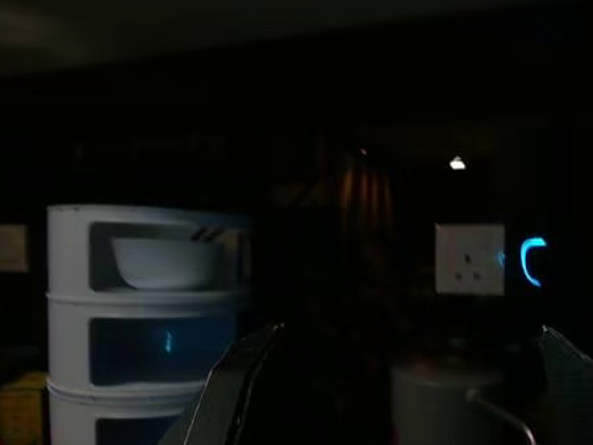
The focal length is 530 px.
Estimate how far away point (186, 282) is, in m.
0.59
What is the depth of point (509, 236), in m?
0.61
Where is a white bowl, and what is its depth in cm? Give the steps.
Position in the image: (150, 262)
Edge pixels: (118, 263), (215, 266)
Apparent size = √((215 − 118)² + (266 − 263)²) = 97 px
Physical size ≈ 10.1 cm
Depth = focal length × physical size / apparent size = 530 × 10.1 / 97 = 55.2 cm
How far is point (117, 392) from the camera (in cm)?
54.0
